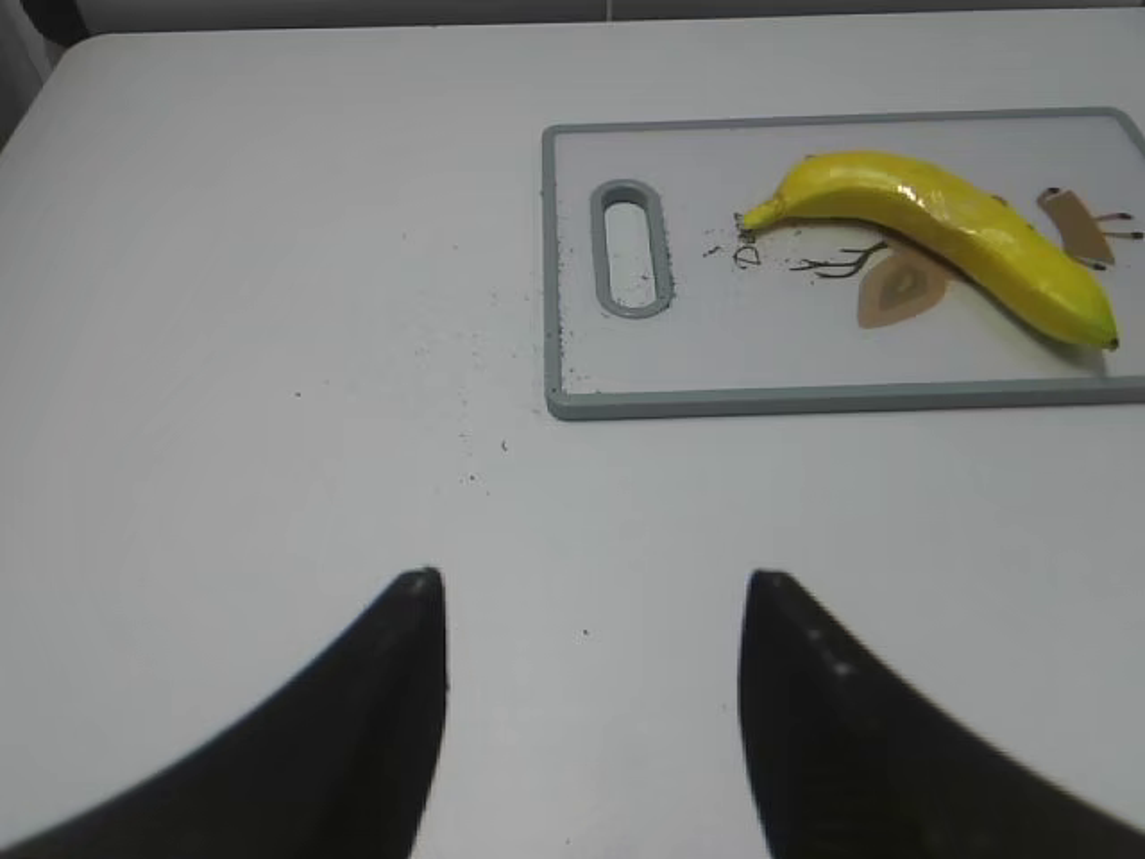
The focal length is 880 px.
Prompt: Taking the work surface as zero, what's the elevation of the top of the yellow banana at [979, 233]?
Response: Its top is 3.7 cm up.

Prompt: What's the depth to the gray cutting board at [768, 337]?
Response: 43.6 cm.

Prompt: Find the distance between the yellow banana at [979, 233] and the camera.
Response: 43.1 cm or so.

